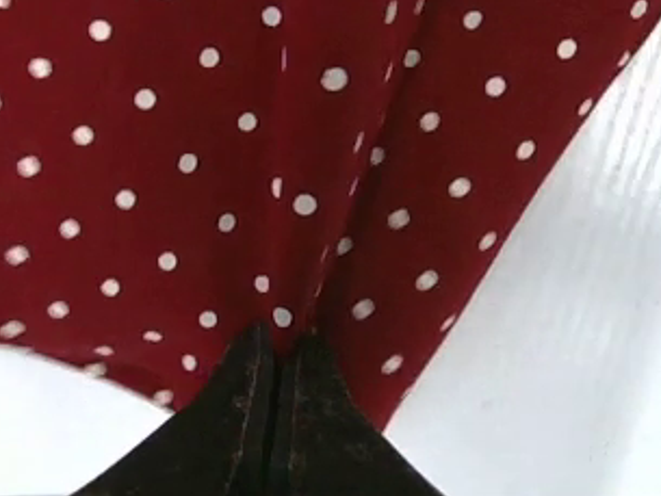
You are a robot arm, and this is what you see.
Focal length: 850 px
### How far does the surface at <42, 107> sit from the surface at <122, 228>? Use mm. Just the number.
26

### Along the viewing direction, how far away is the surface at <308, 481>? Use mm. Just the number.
82

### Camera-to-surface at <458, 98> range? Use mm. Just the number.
144

